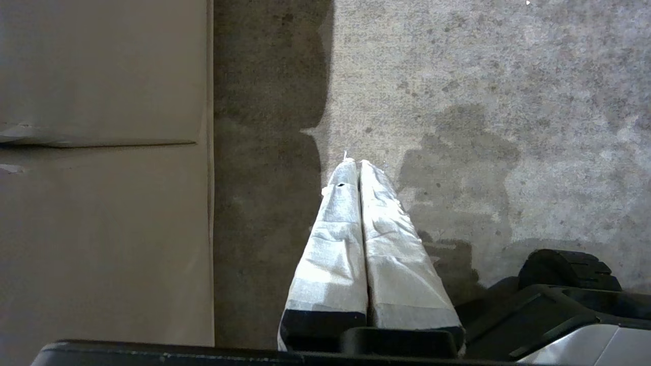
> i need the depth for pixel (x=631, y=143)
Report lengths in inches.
Looks like 19.6 inches.
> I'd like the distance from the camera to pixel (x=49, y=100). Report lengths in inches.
I'd say 5.9 inches.
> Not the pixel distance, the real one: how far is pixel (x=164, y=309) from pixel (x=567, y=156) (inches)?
About 22.7 inches apart.
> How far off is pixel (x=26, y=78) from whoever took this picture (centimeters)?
About 13.5 centimeters.
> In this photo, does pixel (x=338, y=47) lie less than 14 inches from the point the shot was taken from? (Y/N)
N.
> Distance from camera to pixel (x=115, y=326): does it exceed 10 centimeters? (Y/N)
Y.
